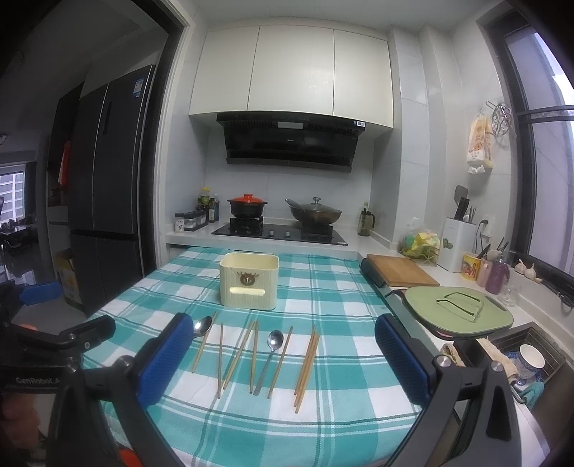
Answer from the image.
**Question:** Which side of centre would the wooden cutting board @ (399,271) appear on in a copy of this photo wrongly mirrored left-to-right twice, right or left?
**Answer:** right

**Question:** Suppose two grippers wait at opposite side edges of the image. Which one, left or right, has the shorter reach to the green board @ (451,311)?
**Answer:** right

